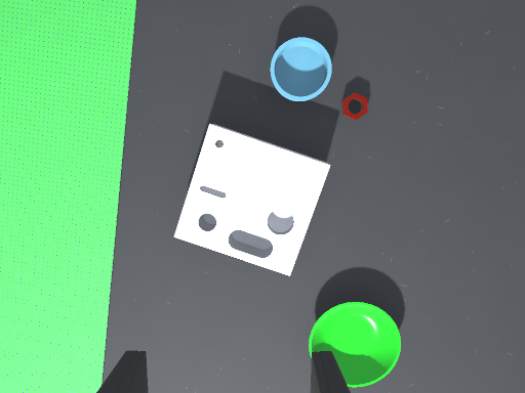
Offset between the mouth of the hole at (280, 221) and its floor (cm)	1.2 cm
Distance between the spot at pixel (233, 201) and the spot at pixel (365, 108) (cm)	17.5 cm
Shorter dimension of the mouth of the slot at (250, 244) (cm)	2.2 cm
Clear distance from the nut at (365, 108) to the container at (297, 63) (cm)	2.5 cm
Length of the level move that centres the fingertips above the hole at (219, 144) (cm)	8.3 cm
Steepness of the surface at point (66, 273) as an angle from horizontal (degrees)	0 degrees
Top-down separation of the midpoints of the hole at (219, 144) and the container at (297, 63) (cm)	11.5 cm
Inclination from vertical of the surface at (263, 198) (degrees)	90 degrees
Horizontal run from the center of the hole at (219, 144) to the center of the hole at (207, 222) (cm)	8.5 cm
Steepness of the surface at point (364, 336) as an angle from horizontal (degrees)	0 degrees
